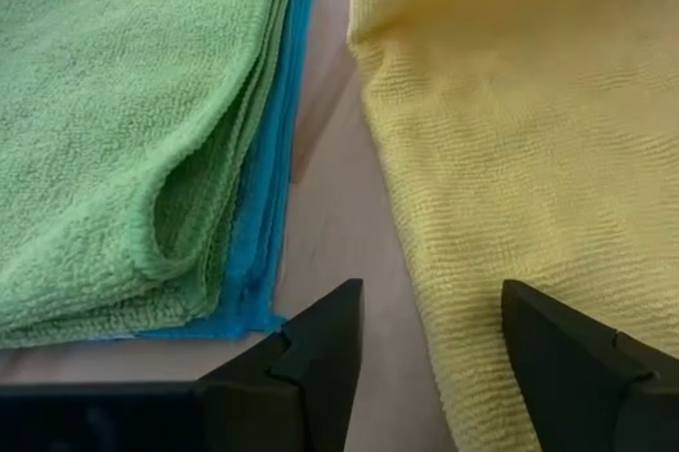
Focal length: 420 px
1. Give the along-axis distance from the fingertip plane to the yellow towel located at (585, 111). Reply in plain English.
For the fingertips to be even with the yellow towel located at (585, 111), the arm must advance 1.6 inches.
2. For the fingertips to meet the green towel located at (126, 71), what sideways, vertical and forward/back shift is required? Reply in plain English.
The TCP reaches the green towel located at (126, 71) after a tool-frame translation of 4.0 inches to the left, 2.2 inches up and 2.1 inches forward.
3. From the jaws, how far left or right is the yellow towel located at (585, 111)? Reply in plain English.
The off-center distance of the yellow towel located at (585, 111) from the gripper centerline is 2.0 inches to the right.
4. How much higher or lower than the tool line is the yellow towel located at (585, 111), as seen by the wrist camera? Reply in plain English.
In the wrist view, the vertical jog that puts the tool tip in line with the yellow towel located at (585, 111) is 1.7 inches up.
